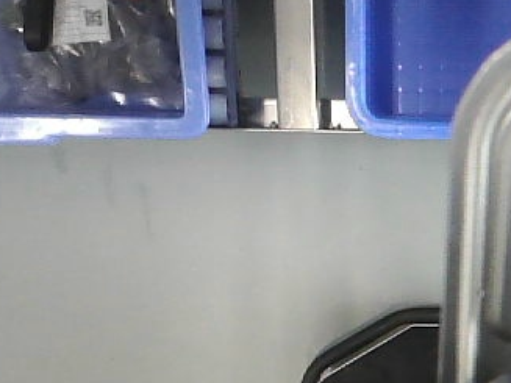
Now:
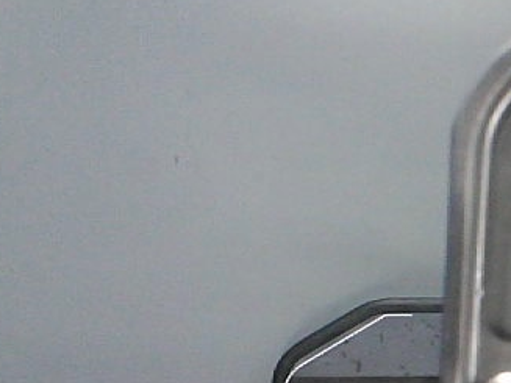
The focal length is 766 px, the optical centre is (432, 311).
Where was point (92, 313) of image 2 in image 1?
[129, 329]
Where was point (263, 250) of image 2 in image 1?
[291, 265]
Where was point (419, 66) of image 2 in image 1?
hidden
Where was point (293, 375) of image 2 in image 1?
out of view
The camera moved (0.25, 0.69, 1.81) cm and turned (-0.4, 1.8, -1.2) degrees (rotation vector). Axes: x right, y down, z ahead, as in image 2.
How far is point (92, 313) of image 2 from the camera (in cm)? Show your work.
In image 1: (129, 329)
Lens distortion: small
Corrected for the turn = (129, 329) rotated by (0.4, -1.8, 1.2) degrees = (101, 317)
Disparity in x = 101 - 92 = 9 px, too small to triangulate
Depth: about 99.5 cm
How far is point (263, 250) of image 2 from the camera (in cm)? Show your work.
In image 1: (291, 265)
Lens distortion: small
Corrected for the turn = (291, 265) rotated by (0.4, -1.8, 1.2) degrees = (267, 256)
Disparity in y = 256 - 250 = 6 px, too small to triangulate
Depth: about 100.9 cm
